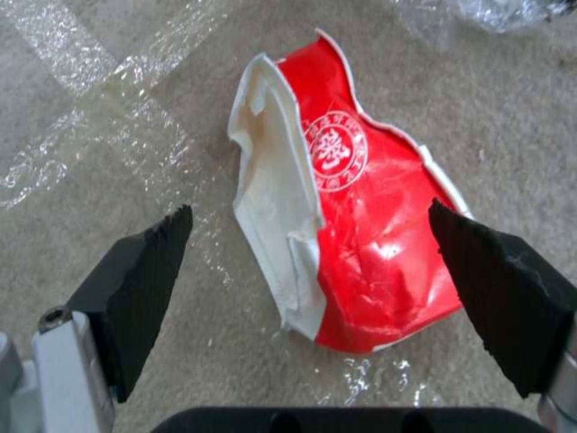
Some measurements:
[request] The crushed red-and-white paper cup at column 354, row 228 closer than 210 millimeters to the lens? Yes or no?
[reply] Yes
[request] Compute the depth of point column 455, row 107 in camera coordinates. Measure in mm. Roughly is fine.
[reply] 211
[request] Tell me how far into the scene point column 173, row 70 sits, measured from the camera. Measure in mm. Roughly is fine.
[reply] 235
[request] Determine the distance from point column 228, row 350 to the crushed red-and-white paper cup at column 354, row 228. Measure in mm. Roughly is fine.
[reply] 86
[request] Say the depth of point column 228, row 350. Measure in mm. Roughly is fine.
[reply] 162
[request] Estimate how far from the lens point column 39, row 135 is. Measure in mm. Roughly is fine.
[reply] 218
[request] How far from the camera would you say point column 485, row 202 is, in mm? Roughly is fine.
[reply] 185
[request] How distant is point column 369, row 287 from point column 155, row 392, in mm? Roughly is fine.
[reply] 121
